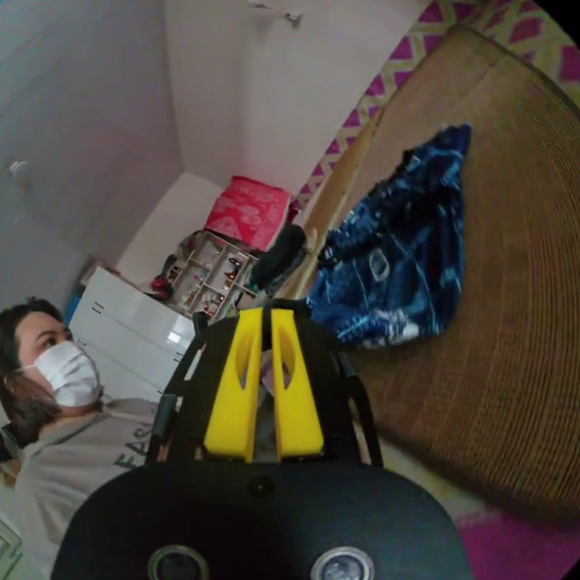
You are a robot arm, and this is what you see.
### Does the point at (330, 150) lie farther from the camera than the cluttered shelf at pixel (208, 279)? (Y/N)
N.

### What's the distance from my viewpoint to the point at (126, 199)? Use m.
2.847 m.

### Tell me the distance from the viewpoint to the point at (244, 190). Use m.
3.452 m.

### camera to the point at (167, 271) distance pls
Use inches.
130.8 in.

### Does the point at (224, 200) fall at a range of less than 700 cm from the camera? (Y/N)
Y.

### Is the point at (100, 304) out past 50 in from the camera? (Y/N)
Y.

